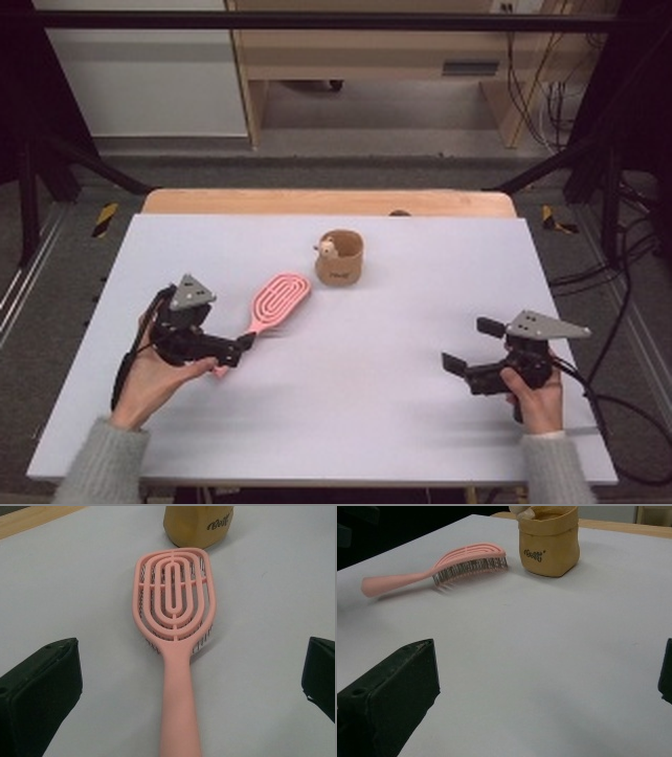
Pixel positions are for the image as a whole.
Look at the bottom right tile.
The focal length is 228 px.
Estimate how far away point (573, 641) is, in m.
0.219
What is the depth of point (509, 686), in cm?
19.3
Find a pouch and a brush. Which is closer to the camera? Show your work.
Pouch: at (548, 542), depth: about 27.8 cm
Brush: at (463, 562), depth: about 34.4 cm
Compare the depths: 27.8 < 34.4
Closer to the camera: pouch
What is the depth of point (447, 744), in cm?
16.5
